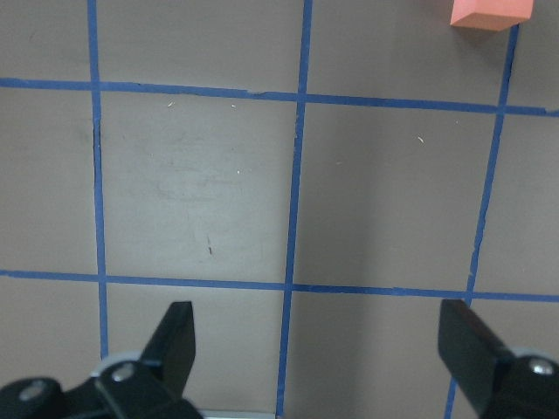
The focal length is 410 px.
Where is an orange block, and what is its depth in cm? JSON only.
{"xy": [492, 15], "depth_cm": 40.8}
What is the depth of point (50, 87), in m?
0.471
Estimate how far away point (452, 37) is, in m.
0.469
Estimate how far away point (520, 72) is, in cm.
48.0
